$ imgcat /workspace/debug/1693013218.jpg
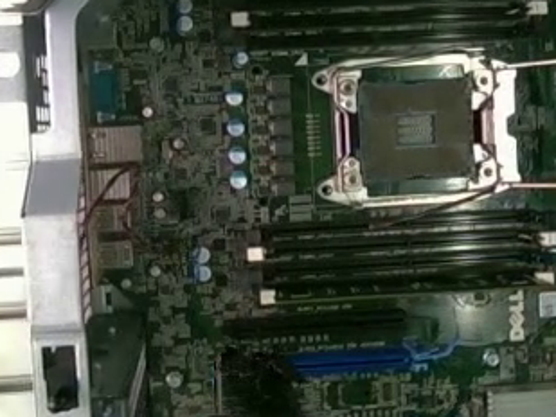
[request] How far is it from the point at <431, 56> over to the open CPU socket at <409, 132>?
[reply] 40 millimetres
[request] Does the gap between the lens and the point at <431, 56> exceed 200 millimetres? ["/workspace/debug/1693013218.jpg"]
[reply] yes
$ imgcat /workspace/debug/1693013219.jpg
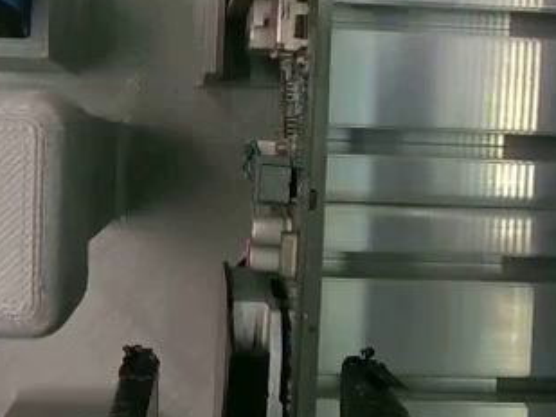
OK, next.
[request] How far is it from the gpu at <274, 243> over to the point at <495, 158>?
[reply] 113 millimetres
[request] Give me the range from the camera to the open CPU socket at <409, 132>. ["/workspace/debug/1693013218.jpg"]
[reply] 365 millimetres
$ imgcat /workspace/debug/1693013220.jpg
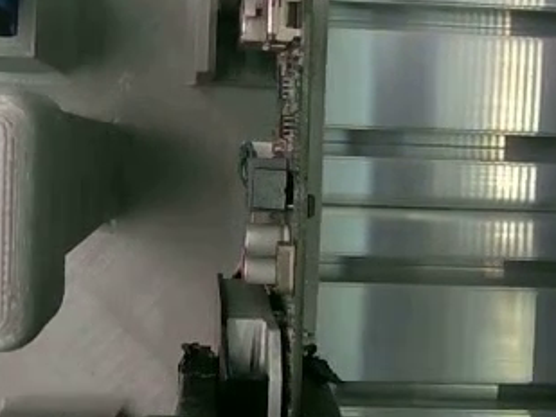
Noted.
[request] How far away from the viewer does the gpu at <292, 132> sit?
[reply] 140 millimetres
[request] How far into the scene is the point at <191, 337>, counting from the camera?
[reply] 219 millimetres
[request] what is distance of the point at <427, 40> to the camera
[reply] 224 millimetres
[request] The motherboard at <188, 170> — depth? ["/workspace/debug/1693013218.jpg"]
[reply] 356 millimetres
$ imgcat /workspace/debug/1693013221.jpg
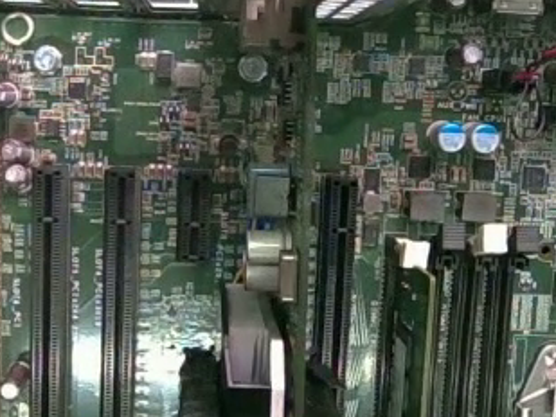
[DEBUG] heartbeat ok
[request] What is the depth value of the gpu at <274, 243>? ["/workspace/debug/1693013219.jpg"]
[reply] 150 millimetres
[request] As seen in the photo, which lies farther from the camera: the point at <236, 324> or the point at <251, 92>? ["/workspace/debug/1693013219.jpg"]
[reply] the point at <251, 92>
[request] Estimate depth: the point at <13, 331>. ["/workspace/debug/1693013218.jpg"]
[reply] 375 millimetres
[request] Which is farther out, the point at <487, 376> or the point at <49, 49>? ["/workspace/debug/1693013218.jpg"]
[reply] the point at <487, 376>
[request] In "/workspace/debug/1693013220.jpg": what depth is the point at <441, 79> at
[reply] 226 millimetres
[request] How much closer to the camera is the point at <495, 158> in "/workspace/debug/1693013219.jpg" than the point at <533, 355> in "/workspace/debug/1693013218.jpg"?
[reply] 151 millimetres
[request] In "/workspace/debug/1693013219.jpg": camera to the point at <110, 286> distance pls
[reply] 219 millimetres
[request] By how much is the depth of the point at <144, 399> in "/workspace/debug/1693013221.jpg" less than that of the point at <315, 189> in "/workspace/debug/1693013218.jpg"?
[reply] 153 millimetres
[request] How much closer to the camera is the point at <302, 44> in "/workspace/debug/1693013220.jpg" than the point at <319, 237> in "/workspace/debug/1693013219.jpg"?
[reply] 94 millimetres
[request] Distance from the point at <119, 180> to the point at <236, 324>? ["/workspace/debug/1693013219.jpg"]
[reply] 83 millimetres
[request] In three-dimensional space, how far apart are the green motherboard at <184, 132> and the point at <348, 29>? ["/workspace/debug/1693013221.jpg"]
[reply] 55 millimetres
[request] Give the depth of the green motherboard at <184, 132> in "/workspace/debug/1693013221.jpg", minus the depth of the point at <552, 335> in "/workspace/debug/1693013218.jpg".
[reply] -185 millimetres
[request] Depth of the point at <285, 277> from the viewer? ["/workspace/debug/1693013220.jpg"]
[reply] 139 millimetres
